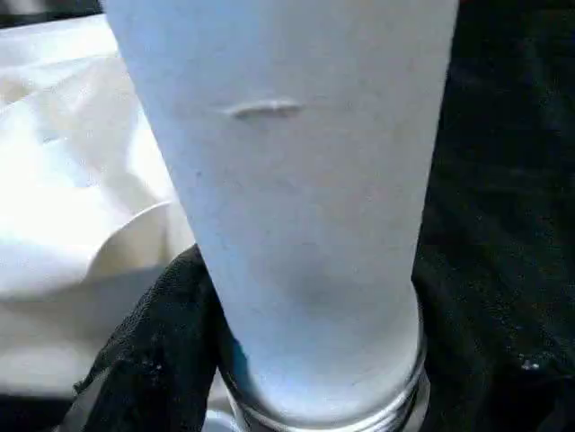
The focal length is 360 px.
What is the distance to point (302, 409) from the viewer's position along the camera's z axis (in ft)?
0.25

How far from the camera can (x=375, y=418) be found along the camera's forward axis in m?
0.08

